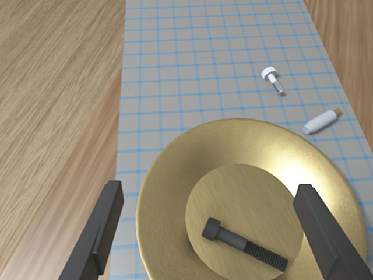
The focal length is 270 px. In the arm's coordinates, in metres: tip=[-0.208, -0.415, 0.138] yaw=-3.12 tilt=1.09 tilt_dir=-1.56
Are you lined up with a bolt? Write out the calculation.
Bolt: pixel (243, 244)
Going straight down, the gripper lands at: (200, 226)
Error right in the image ~ 0.029 m
Error up in the image ~ -0.015 m
Image right, in the arm's axes = (cos(yaw), sin(yaw)) = (cos(-3.12), sin(-3.12)) = (-1.000, -0.022)
Image up, in the arm's axes = (-sin(yaw), cos(yaw)) = (0.022, -1.000)
Move = error right * image right + error up * image up = 0.029 * (-1.000, -0.022) + (-0.015) * (0.022, -1.000) = (-0.029, 0.014) m
Goal = tip + move = (-0.208, -0.415) + (-0.029, 0.014) = (-0.237, -0.401) m
Length of the move = sqrt((-0.029)**2 + 0.014**2) = 0.032 m
Lined up (within 0.02 m)? 0.032 >= 0.02, so no
